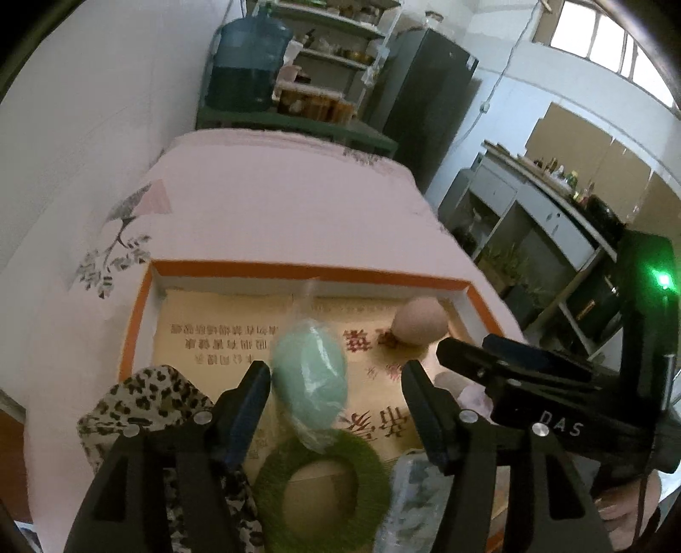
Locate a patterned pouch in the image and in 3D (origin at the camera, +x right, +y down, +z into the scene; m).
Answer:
(419, 498), at (0.041, 0.101, 0.098)

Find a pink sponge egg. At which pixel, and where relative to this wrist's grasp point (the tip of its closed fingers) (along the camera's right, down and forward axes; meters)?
(419, 320), offset (0.062, -0.017, 0.060)

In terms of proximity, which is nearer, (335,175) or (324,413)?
(324,413)

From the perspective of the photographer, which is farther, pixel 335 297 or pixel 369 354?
pixel 335 297

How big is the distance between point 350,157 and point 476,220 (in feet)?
3.943

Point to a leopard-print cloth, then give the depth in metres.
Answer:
(145, 404), 0.087 metres

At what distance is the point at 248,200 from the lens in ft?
0.944

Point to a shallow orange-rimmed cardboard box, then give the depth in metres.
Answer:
[307, 270], 0.192 metres

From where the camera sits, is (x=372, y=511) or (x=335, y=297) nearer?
(x=372, y=511)

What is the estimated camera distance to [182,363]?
13.9cm

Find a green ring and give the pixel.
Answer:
[324,489]

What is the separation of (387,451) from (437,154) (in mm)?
2505

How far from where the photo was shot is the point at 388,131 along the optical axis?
1730 mm

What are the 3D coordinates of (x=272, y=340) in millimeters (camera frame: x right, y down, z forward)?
(-45, 29, 173)

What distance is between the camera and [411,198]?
465 millimetres

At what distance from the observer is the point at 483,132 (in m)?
1.601

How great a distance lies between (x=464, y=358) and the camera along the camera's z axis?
13.5cm

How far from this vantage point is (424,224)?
0.408 meters

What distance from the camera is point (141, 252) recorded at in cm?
18.5

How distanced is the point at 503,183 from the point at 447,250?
1.126 m

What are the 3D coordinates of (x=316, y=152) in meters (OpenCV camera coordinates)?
(-0.041, -0.286, 0.461)

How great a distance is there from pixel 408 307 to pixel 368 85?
2.112 meters

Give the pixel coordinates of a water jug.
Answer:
(249, 68)
